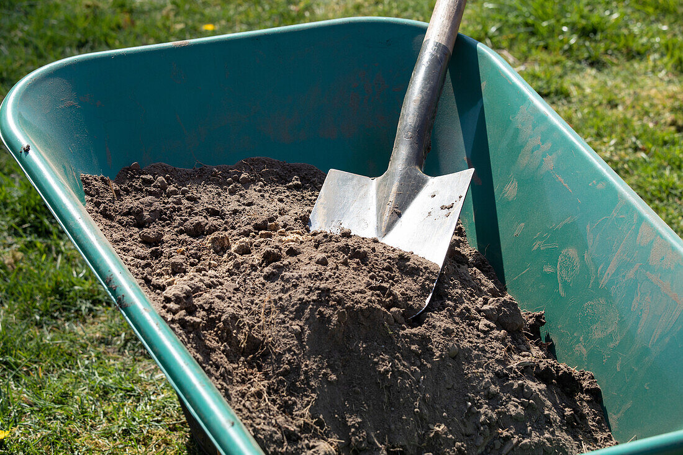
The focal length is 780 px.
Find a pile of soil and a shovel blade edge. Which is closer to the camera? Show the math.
Pile of soil: at (340, 323), depth ~ 90.6 cm
Shovel blade edge: at (411, 222), depth ~ 107.7 cm
Comparison: 90.6 < 107.7
Answer: pile of soil
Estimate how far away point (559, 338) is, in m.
1.033
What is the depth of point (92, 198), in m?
1.021
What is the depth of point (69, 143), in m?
1.042
